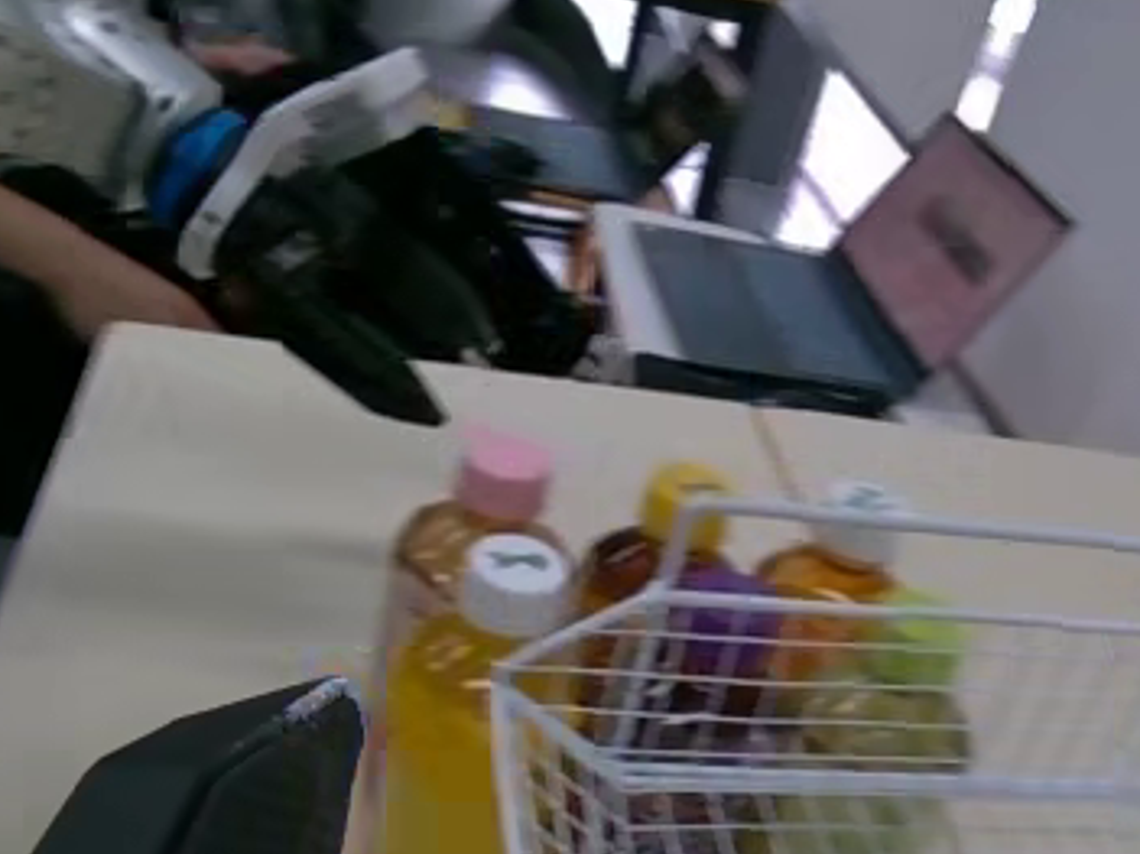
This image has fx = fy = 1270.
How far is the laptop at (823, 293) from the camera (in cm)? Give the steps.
Actual size: about 36.0 cm
Endpoints: (679, 344), (1059, 210)
Size in pixels = sqrt((1059 - 679)^2 + (344 - 210)^2) = 403 px
Distance = focal length * actual size / size in pixels = 1270 * 36.0 / 403 = 113.4 cm
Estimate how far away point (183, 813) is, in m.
0.069
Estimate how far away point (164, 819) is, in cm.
6.9
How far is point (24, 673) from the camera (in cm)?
49.1
